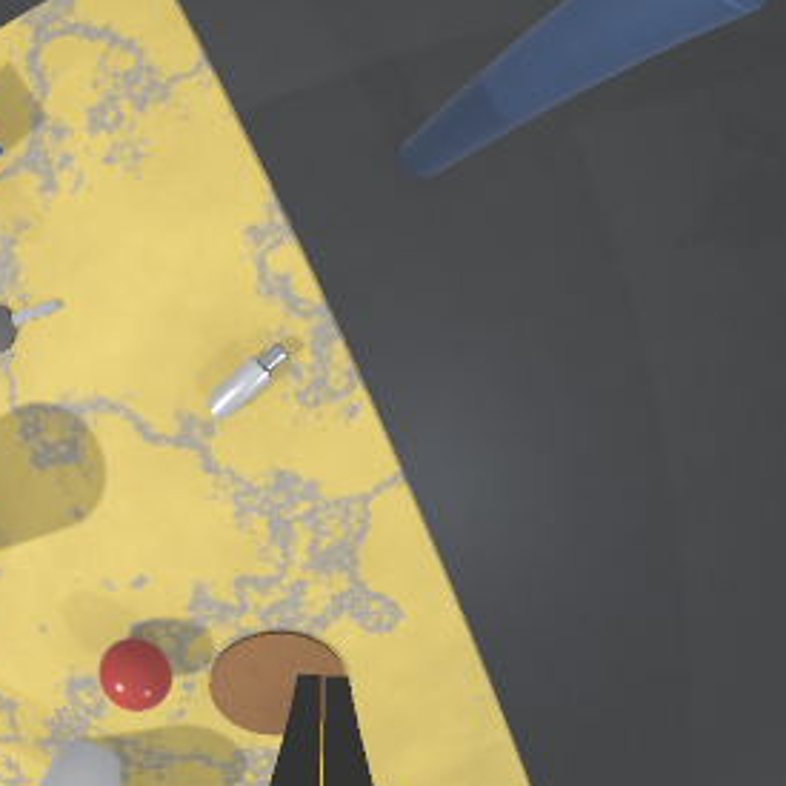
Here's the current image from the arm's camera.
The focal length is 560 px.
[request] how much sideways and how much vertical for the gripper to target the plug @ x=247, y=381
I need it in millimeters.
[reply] left 38; up 88
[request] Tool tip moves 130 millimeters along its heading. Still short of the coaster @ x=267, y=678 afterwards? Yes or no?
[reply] yes
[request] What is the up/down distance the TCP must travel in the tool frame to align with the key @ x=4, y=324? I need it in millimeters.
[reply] up 122
